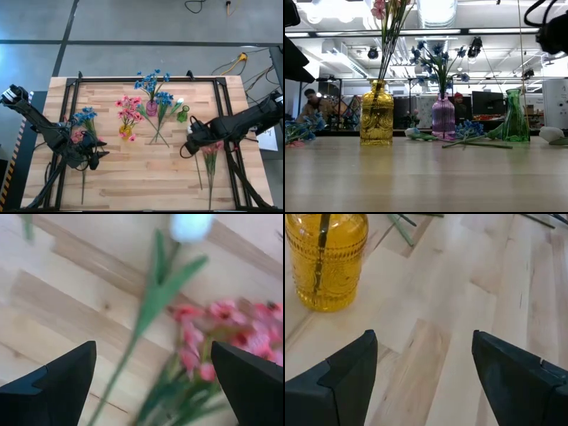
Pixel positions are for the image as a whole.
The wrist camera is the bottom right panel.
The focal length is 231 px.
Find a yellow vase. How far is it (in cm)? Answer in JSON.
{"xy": [325, 245], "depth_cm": 17.3}
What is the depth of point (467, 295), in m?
0.298
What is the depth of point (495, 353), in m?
0.085
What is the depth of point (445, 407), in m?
0.209
